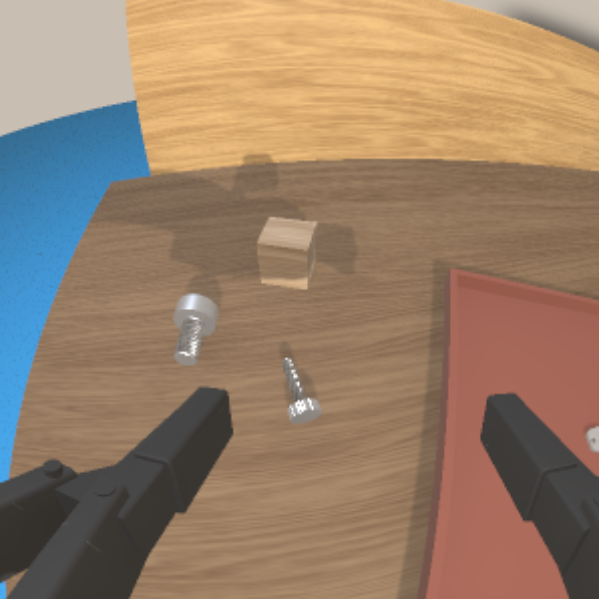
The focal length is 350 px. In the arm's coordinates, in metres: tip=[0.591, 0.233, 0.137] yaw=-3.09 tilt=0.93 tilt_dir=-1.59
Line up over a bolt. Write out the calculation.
Bolt: pixel (302, 407)
Spot straight below the gripper: (337, 488)
Gap right in the image ≈ -0.023 m
Gap up in the image ≈ 0.042 m
Image right, in the arm's axes = (cos(yaw), sin(yaw)) = (cos(-3.09), sin(-3.09)) = (-0.999, -0.052)
Image up, in the arm's axes = (-sin(yaw), cos(yaw)) = (0.052, -0.999)
Move = gap right * image right + gap up * image up = -0.023 * (-0.999, -0.052) + 0.042 * (0.052, -0.999) = (0.025, -0.041) m
New position = tip + move = (0.591, 0.233) + (0.025, -0.041) = (0.616, 0.192) m
Distance to move = sqrt(0.025^2 + (-0.041)^2) = 0.048 m
Lined up before the move (within 0.02 m)? 0.048 >= 0.02, so no
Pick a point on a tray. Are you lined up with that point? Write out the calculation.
Tray: pixel (575, 394)
Spot straight below the gripper: (337, 488)
Gap right in the image ≈ 0.174 m
Gap up in the image ≈ 0.057 m
Image right, in the arm's axes = (cos(yaw), sin(yaw)) = (cos(-3.09), sin(-3.09)) = (-0.999, -0.052)
Image up, in the arm's axes = (-sin(yaw), cos(yaw)) = (0.052, -0.999)
Move = gap right * image right + gap up * image up = 0.174 * (-0.999, -0.052) + 0.057 * (0.052, -0.999) = (-0.171, -0.066) m
New position = tip + move = (0.591, 0.233) + (-0.171, -0.066) = (0.420, 0.167) m
Distance to move = sqrt((-0.171)^2 + (-0.066)^2) = 0.183 m
Lined up (within 0.02 m)? 0.183 >= 0.02, so no
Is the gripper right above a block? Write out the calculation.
Block: pixel (286, 252)
Spot straight below the gripper: (337, 488)
Gap right in the image ≈ -0.046 m
Gap up in the image ≈ 0.150 m
Image right, in the arm's axes = (cos(yaw), sin(yaw)) = (cos(-3.09), sin(-3.09)) = (-0.999, -0.052)
Image up, in the arm's axes = (-sin(yaw), cos(yaw)) = (0.052, -0.999)
Move = gap right * image right + gap up * image up = -0.046 * (-0.999, -0.052) + 0.150 * (0.052, -0.999) = (0.054, -0.147) m
New position = tip + move = (0.591, 0.233) + (0.054, -0.147) = (0.645, 0.086) m
Distance to move = sqrt(0.054^2 + (-0.147)^2) = 0.157 m
Lined up (within 0.02 m)? 0.157 >= 0.02, so no
